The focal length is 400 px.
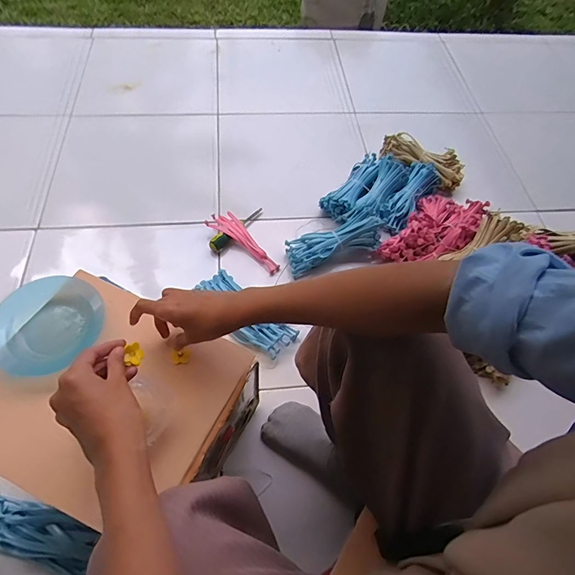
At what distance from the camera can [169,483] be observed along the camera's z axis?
40.9 centimetres

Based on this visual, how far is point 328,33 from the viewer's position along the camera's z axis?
49.70 inches

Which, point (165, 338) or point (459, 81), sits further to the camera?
point (459, 81)

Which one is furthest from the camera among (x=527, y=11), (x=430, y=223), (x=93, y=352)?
(x=527, y=11)

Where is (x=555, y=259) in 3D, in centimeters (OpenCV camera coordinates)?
(18.5, -1.9, 27.4)

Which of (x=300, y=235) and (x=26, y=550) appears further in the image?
(x=300, y=235)

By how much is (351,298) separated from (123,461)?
8.71 inches

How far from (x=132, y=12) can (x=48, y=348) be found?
70.48 inches

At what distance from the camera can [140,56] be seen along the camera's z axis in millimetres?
1287

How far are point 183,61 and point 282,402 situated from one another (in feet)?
3.75

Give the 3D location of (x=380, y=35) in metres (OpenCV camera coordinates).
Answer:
(0.300, -0.809, 1.270)

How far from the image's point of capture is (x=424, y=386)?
1.310ft

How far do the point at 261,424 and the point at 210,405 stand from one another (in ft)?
0.84

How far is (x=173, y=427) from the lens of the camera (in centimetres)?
43.5

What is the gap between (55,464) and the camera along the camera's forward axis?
425 millimetres

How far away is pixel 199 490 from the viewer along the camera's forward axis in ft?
1.14

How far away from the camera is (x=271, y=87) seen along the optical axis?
4.451 ft

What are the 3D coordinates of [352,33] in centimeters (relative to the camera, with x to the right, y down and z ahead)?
(21.3, -82.6, 128.5)

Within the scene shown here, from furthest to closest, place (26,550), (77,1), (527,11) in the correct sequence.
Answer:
(527,11)
(77,1)
(26,550)

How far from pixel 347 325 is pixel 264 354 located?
1.306ft

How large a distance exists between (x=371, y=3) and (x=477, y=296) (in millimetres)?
1597

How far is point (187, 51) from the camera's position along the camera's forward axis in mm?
1251

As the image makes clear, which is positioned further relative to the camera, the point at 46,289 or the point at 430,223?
the point at 430,223
